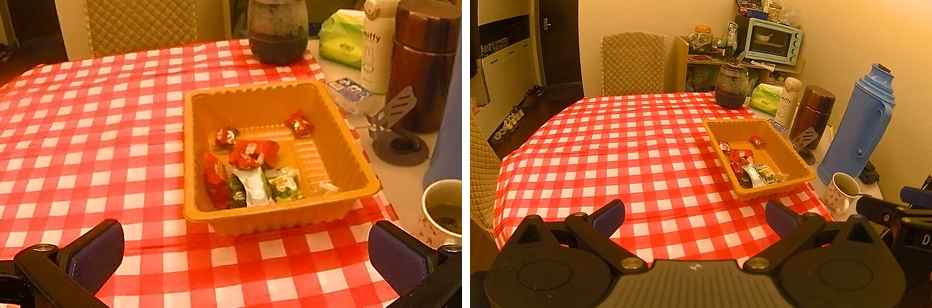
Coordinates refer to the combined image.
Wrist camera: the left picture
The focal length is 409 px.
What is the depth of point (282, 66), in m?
0.82
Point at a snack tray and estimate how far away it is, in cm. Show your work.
Location: (356, 161)
Endpoints: (184, 166), (362, 149)
Apparent size = √((362 − 184)² + (166 − 149)²) = 179 px
True size ≈ 21.7 cm
Depth = focal length × true size / apparent size = 409 × 21.7 / 179 = 49.6 cm
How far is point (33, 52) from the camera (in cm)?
300.8
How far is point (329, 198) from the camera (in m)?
0.42
